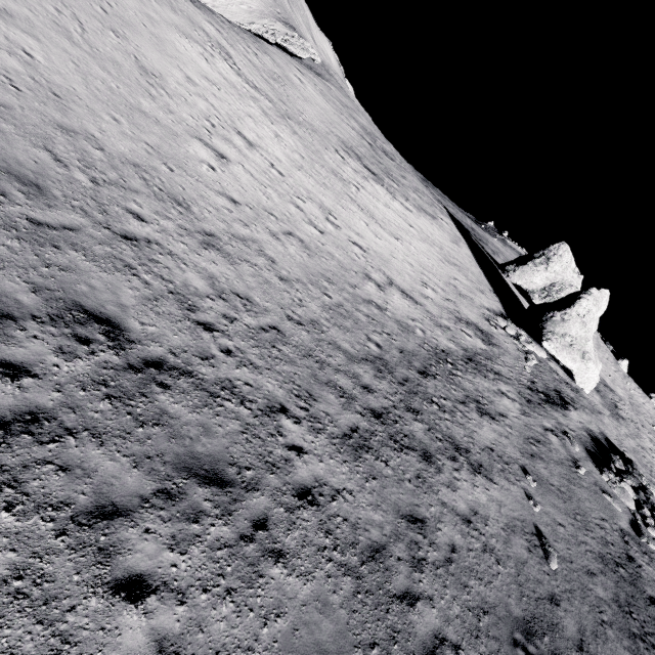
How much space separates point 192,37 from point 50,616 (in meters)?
24.7

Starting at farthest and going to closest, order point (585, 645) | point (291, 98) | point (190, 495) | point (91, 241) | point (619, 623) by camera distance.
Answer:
point (291, 98) > point (619, 623) > point (585, 645) > point (91, 241) > point (190, 495)

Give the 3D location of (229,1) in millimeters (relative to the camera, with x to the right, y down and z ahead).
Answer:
(-15761, -52565, 52812)

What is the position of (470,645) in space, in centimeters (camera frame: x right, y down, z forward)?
(331, 737, 760)

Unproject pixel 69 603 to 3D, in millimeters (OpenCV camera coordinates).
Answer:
(-3464, 3698, 4391)

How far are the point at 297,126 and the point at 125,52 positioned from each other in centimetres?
1069

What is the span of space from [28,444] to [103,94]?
1255cm

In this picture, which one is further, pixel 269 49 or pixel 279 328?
pixel 269 49

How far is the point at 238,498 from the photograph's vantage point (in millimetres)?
6676

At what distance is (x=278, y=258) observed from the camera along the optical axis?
44.0ft

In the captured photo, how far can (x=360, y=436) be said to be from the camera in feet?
32.9

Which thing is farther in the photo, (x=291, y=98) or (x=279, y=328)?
(x=291, y=98)

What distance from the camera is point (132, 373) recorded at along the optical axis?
698 cm

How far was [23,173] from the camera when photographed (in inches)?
315

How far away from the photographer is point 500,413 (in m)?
15.9

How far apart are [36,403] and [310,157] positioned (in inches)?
790

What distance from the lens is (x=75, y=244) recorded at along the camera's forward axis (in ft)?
26.0

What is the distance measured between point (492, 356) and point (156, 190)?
18.9 metres

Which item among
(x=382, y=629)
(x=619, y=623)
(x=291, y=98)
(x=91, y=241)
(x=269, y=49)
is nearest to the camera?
(x=382, y=629)

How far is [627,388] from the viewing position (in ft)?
225

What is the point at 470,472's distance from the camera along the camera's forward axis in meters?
11.9

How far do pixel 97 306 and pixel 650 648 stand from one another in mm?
19377

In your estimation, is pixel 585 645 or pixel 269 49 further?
pixel 269 49
